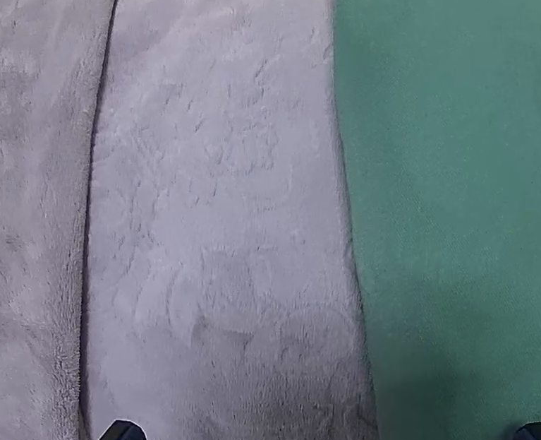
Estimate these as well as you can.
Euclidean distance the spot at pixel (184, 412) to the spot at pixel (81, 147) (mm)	131
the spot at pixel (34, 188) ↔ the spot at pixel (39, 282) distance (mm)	45
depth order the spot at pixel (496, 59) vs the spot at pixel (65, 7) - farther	spot at pixel (65, 7)
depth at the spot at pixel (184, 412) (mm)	169
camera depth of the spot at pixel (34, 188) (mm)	188
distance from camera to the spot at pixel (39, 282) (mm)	177
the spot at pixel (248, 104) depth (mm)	197
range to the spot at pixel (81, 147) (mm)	197
